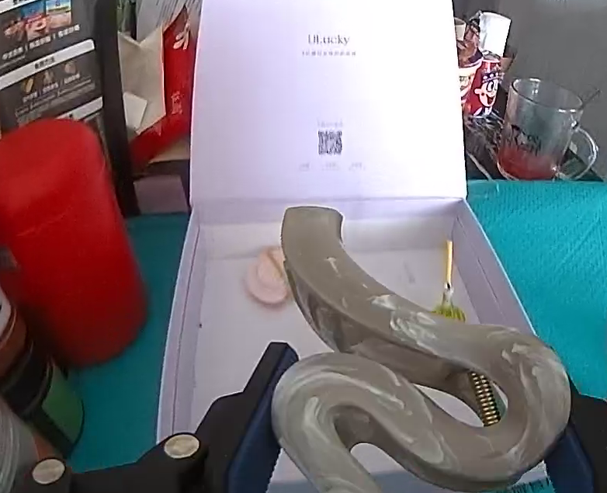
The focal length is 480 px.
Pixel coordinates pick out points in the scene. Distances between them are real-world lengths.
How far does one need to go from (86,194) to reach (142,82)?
0.620 ft

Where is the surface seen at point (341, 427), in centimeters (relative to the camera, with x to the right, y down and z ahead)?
(0.7, 3.7, 9.3)

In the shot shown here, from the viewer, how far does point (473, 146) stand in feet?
1.86

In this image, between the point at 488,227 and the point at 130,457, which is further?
the point at 488,227

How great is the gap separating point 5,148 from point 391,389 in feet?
0.93

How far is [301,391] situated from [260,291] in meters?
0.28

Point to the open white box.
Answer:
(331,200)

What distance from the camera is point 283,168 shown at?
0.36 m

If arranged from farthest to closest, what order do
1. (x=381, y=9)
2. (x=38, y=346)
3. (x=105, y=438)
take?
(x=381, y=9), (x=105, y=438), (x=38, y=346)

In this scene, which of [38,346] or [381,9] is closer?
[38,346]

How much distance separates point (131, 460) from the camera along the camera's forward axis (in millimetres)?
267

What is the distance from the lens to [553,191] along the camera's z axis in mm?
453

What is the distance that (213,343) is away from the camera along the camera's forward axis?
13.09 inches

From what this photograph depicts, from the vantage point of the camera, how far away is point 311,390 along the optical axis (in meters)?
0.10

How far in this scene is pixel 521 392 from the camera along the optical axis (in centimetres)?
8.6

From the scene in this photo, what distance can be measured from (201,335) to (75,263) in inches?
4.26

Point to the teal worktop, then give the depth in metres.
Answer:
(532,246), 0.400 metres

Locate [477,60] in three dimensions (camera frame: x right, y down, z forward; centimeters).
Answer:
(20.2, -22.4, 51.2)

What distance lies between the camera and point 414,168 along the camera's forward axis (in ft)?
1.21
